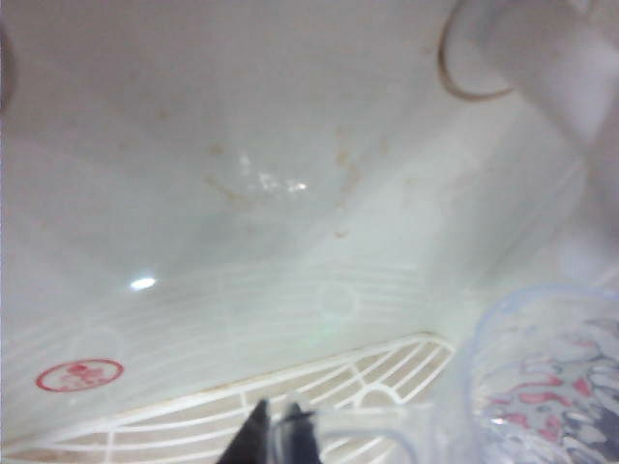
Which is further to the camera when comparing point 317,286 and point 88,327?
point 317,286

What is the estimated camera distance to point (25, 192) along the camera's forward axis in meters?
0.080

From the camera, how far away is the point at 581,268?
3.02 inches

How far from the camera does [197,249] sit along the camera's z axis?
0.109m

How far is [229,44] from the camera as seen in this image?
2.75 inches

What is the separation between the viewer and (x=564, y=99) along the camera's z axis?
7.2cm

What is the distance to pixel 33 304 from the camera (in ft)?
0.349

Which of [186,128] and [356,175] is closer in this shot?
[186,128]

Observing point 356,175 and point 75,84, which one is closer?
point 75,84

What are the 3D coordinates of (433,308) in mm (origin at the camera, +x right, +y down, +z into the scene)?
(53, 34, 199)

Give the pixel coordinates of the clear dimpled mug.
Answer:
[547,378]

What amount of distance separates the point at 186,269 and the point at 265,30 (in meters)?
0.066

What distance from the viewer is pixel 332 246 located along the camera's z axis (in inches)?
5.03

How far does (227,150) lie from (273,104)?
0.043ft

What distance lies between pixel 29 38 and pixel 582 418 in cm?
15.7

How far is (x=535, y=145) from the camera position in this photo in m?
0.119

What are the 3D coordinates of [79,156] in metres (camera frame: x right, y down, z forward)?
(-0.042, -0.014, 0.077)
